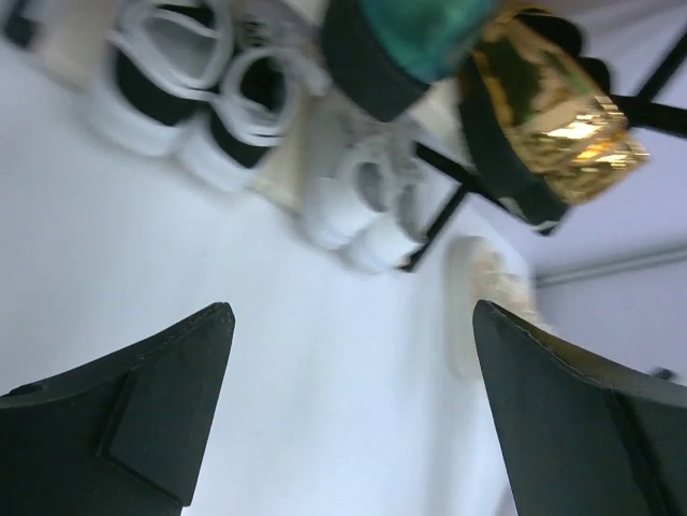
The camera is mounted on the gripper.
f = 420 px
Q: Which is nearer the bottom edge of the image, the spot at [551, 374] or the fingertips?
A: the spot at [551, 374]
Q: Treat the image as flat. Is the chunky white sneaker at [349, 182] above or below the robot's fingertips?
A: above
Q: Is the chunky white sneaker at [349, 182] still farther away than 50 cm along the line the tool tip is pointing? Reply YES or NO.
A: NO
